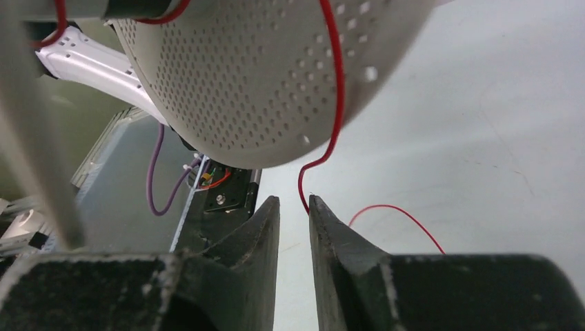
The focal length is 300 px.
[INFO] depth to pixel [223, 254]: 3 in
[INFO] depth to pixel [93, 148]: 32 in
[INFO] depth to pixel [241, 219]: 16 in
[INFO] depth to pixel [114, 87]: 16 in
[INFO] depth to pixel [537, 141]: 12 in
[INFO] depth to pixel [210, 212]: 17 in
